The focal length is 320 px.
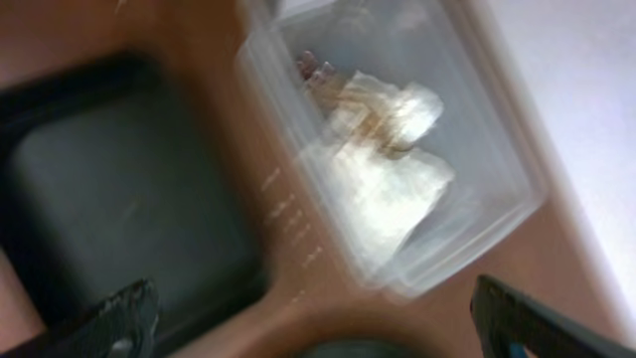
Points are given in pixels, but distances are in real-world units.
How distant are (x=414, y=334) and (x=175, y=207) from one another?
31.7cm

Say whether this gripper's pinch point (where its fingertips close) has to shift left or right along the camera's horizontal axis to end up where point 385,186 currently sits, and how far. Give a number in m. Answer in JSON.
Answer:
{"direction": "right", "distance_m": 0.080}

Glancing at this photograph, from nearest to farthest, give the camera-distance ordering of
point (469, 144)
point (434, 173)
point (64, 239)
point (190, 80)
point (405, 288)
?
point (64, 239)
point (190, 80)
point (405, 288)
point (434, 173)
point (469, 144)

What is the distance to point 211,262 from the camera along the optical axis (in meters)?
0.34

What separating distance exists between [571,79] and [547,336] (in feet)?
1.67

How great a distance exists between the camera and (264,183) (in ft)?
1.20

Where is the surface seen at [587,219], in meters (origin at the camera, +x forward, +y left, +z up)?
(0.464, -0.391, -0.056)

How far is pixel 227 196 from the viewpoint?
0.35 meters

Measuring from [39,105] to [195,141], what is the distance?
146 millimetres

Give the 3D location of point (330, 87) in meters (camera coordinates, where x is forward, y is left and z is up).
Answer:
(0.402, -0.014, 0.116)

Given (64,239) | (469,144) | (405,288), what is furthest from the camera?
(469,144)

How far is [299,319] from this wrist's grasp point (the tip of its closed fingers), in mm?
288

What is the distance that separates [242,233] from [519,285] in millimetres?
388

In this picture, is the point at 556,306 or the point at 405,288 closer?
the point at 405,288

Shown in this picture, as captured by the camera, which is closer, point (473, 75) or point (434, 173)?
point (434, 173)

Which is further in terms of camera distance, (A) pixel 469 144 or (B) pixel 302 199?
(A) pixel 469 144

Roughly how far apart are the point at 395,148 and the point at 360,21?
0.586ft

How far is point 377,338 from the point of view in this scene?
1.241 ft

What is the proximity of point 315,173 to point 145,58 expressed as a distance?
0.22m

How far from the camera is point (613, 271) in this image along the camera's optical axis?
1.512ft

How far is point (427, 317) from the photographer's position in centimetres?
40.2

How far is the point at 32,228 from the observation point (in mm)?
296

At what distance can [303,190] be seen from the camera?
37.5 cm

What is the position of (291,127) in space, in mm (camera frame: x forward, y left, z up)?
(380, 32, 62)

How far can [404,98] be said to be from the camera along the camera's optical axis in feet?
1.40

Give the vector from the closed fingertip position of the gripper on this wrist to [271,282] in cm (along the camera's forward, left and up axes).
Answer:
(25.8, 5.0, -7.8)

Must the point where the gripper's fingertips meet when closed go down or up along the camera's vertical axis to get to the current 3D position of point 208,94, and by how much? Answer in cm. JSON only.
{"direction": "up", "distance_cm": 13.0}
